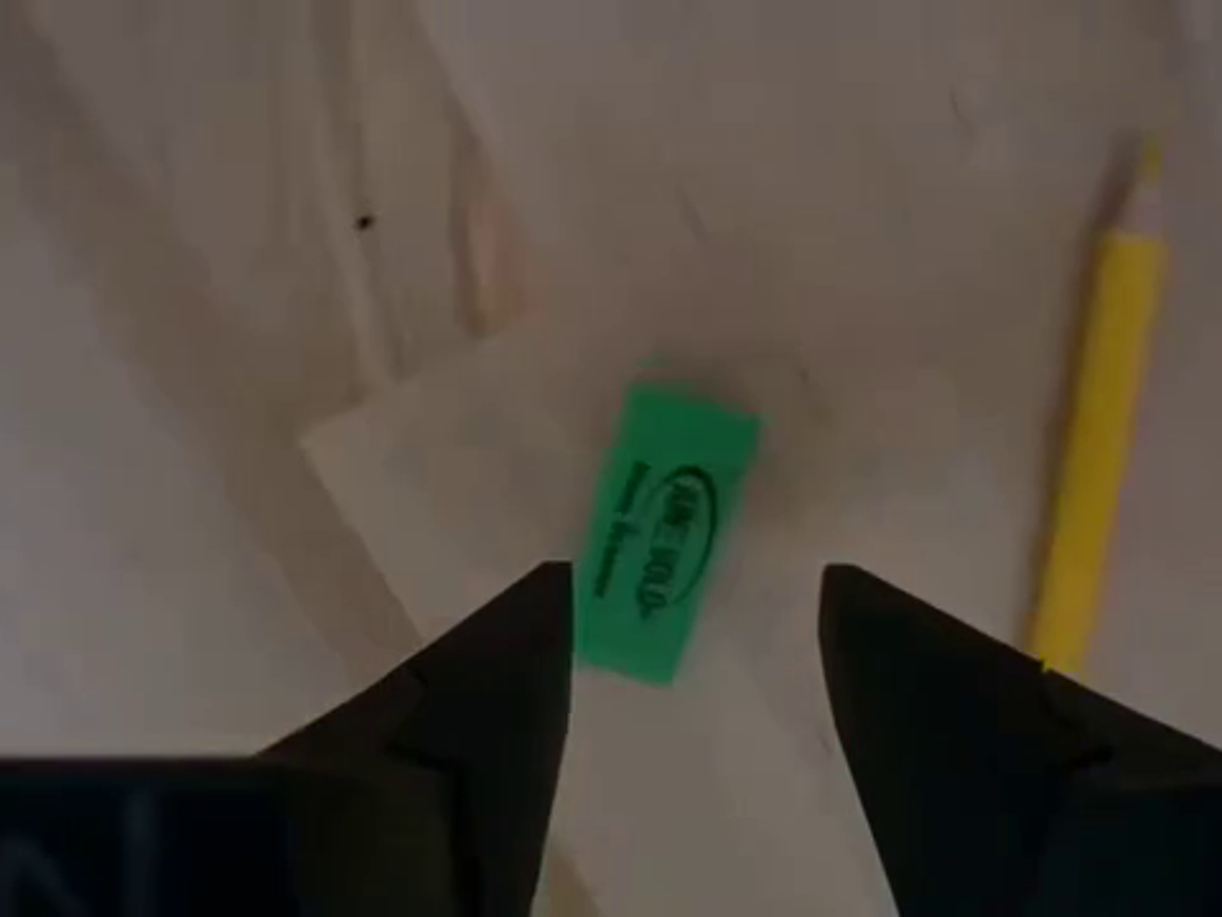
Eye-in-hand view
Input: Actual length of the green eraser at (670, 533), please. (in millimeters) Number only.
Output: 47
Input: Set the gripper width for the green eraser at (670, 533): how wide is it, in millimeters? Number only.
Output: 19
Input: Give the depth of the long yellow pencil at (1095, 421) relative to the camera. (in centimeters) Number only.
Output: 12.2
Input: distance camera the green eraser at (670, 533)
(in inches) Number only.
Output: 4.9
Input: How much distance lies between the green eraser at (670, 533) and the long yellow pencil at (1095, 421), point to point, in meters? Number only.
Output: 0.066
